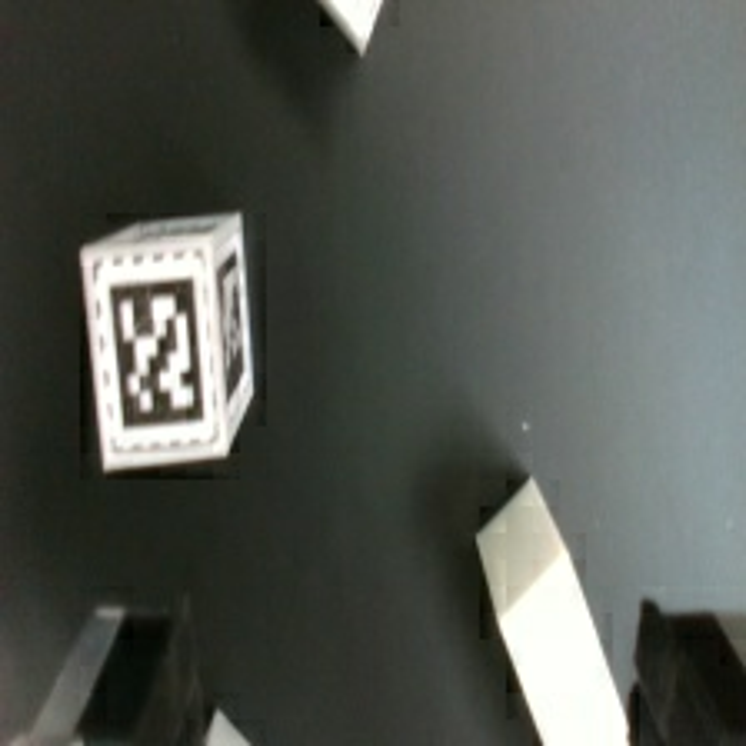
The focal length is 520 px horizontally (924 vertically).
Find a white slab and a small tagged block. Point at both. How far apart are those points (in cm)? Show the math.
White slab: pixel (544, 624), depth ≈ 13.7 cm
Small tagged block: pixel (168, 308), depth ≈ 12.6 cm
Gap in the image plane ≈ 10.4 cm
Depth gap = 13.7 − 12.6 = 1.1 cm
Total distance = √(gap in the image plane² + depth gap²) = √(10.4² + 1.1²) = 10.5 cm
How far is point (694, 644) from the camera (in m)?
0.07
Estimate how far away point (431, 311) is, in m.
0.16
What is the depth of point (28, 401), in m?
0.16
